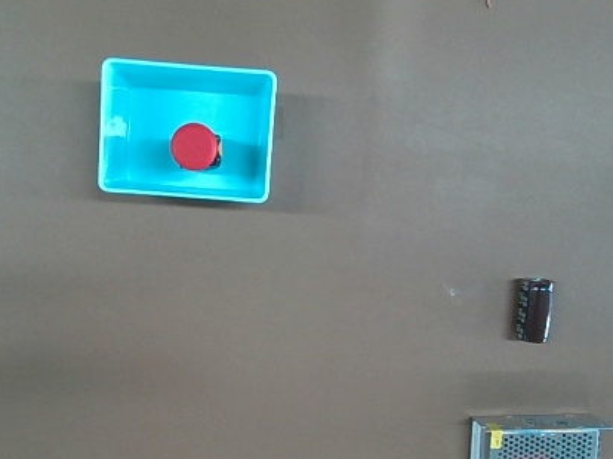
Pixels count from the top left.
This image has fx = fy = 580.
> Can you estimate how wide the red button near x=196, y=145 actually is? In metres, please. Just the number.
0.039
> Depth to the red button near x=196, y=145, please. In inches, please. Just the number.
18.5
